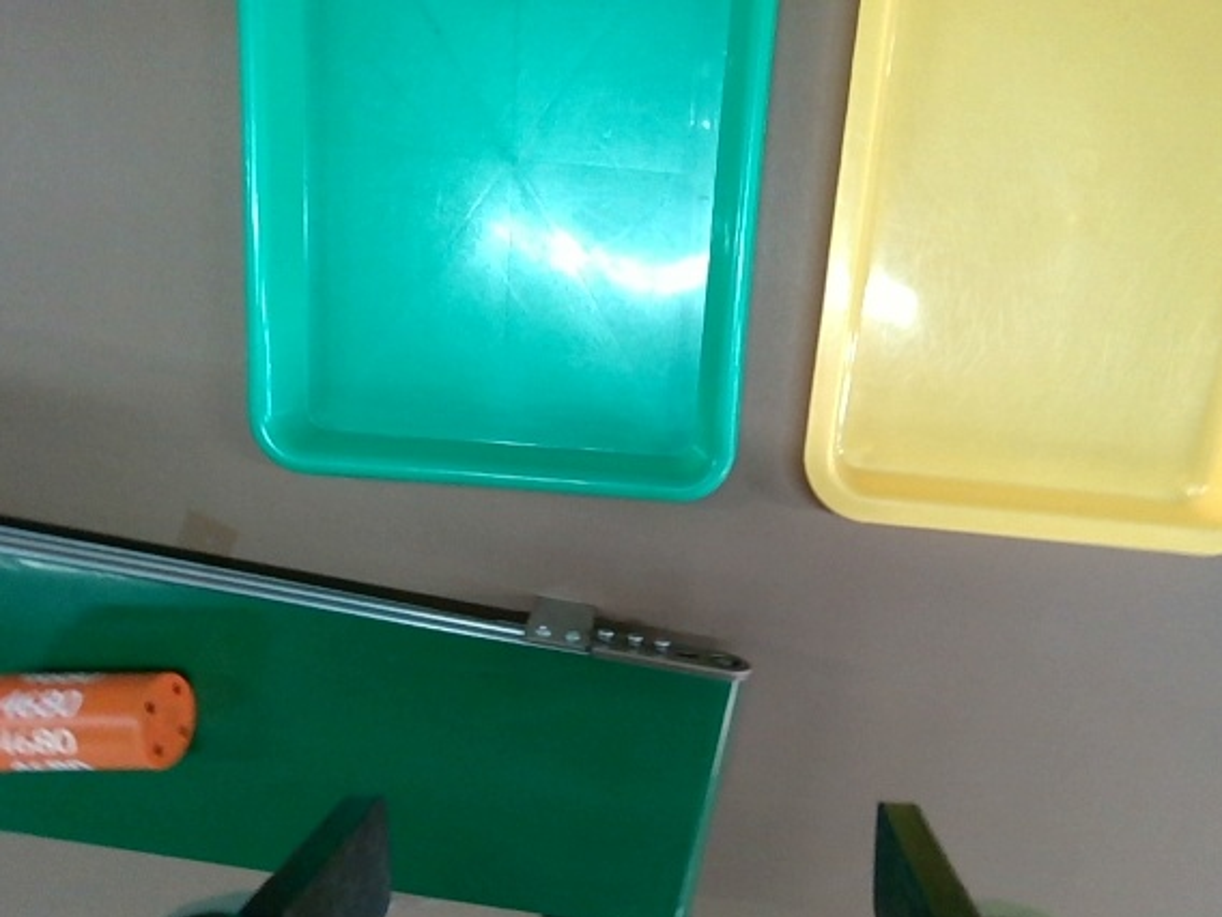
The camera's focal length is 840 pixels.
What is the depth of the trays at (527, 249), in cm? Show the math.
Real size ≈ 24.7 cm
Edges: (248, 249), (743, 249)
Size in pixels = 743 - 248 = 495 px
Depth = focal length * real size / size in pixels = 840 * 24.7 / 495 = 41.9 cm
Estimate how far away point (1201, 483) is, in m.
0.471
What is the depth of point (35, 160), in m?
0.419
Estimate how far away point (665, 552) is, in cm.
47.3
